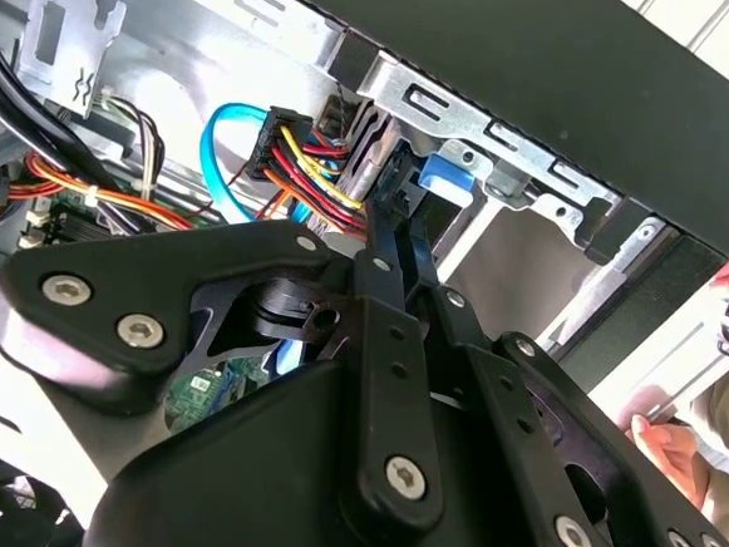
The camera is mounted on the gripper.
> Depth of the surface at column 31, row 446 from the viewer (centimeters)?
7.0 centimeters
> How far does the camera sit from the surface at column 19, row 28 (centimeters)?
25.5 centimeters
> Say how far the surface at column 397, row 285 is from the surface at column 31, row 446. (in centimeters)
7.7 centimeters
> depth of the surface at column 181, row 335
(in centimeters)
7.3 centimeters
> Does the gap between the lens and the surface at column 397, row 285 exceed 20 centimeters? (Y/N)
N
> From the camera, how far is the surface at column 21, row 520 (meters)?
0.329 meters
